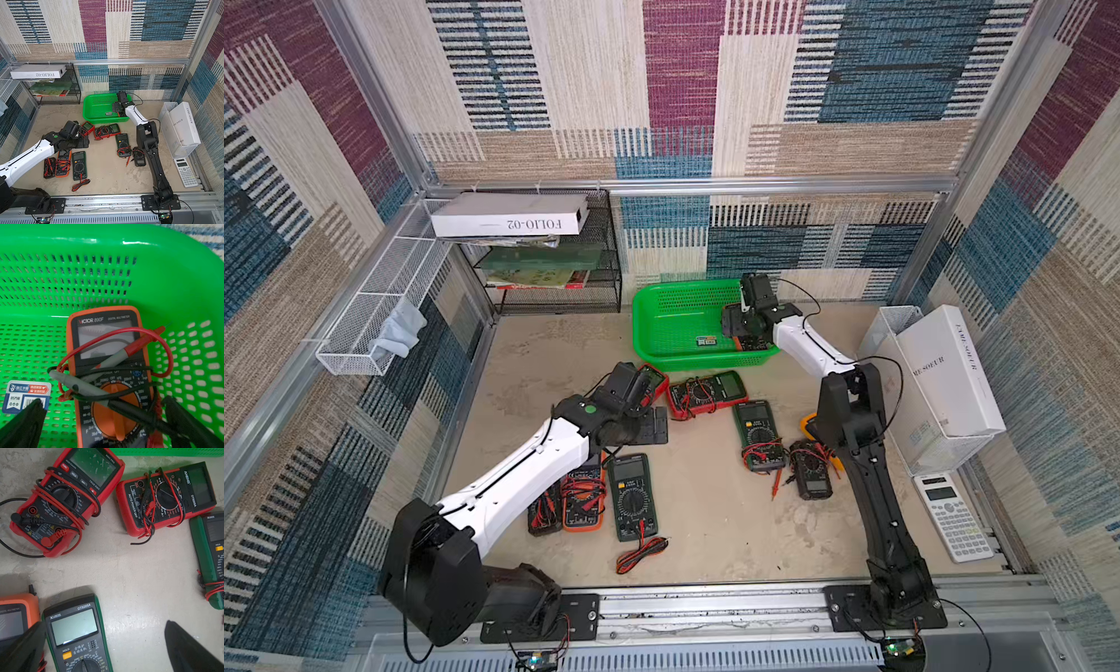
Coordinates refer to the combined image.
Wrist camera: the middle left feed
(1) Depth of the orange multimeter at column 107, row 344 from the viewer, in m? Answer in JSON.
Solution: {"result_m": 0.125}
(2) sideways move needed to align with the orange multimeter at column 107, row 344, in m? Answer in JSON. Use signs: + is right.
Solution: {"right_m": 0.003}
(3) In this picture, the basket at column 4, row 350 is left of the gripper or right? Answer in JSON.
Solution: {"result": "left"}
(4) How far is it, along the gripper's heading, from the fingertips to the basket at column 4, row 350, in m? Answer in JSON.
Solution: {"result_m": 0.083}
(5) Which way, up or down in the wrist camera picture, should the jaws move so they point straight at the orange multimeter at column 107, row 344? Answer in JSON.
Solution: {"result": "up"}
